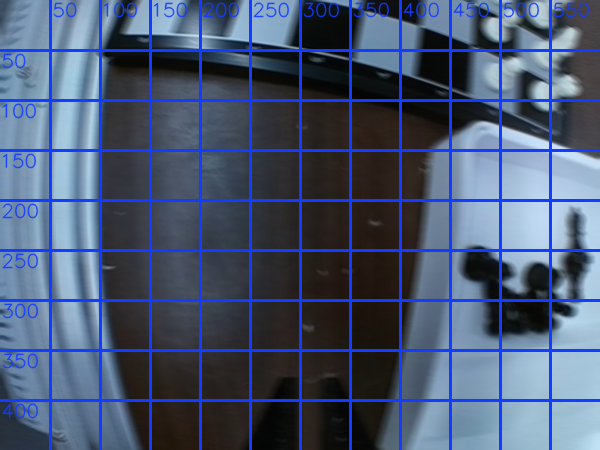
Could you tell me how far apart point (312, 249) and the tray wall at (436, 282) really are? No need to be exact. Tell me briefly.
Roughly 6 cm in a straight line.

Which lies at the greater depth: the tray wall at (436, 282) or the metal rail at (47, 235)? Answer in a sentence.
The more distant is the metal rail.

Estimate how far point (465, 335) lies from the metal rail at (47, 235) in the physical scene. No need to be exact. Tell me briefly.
26 cm

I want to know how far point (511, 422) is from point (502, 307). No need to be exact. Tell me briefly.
Around 10 cm, point to point.

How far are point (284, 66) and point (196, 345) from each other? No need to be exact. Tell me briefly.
15 cm or so.

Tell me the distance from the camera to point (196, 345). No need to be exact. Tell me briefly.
16 cm or so.

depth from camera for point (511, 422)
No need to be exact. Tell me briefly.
16 cm from the camera.

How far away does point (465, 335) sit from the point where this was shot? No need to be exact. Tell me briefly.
Depth: 15 cm.

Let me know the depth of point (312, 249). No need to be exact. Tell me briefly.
16 cm.

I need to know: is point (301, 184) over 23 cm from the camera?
no

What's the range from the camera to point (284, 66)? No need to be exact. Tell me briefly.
14 cm, roughly.

